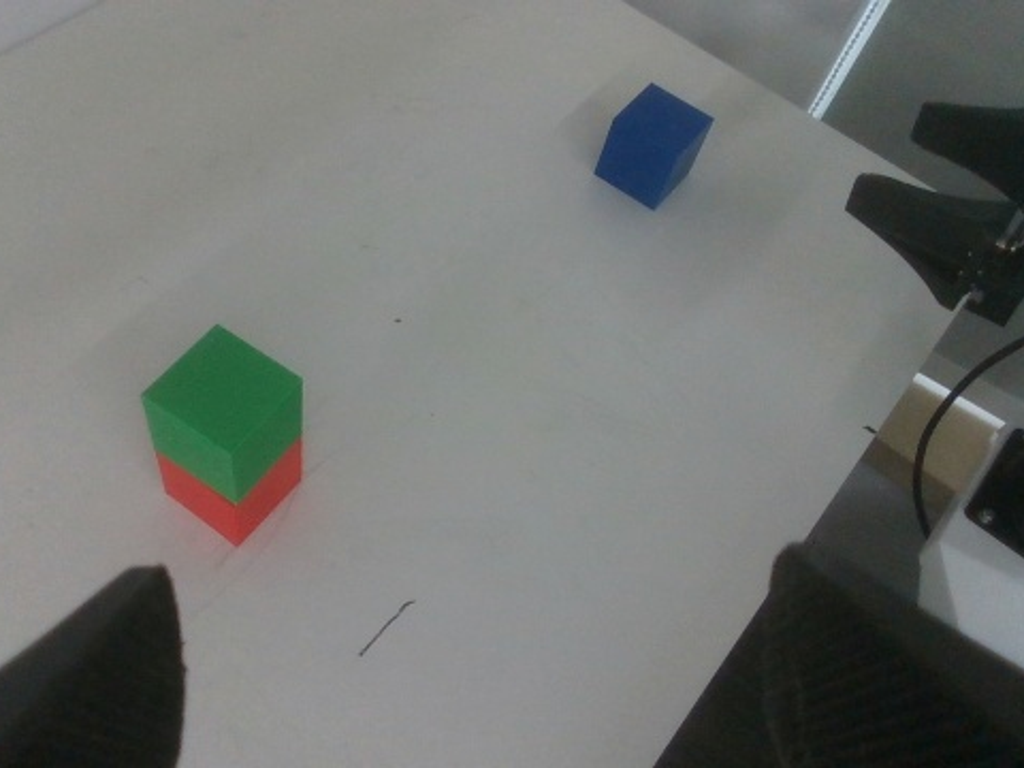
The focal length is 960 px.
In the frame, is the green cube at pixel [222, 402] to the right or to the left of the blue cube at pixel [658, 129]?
left
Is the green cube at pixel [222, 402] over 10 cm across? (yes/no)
no
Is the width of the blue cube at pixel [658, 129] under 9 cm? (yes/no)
yes
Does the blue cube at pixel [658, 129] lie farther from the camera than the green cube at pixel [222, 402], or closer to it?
farther
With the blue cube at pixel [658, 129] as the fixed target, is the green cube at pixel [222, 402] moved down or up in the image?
up
